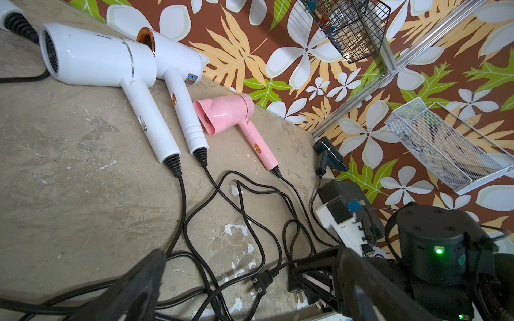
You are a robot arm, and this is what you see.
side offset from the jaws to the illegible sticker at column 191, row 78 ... 0.136 metres to the left
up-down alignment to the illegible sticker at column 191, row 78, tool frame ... 0.056 metres up
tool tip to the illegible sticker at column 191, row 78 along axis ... 0.354 metres
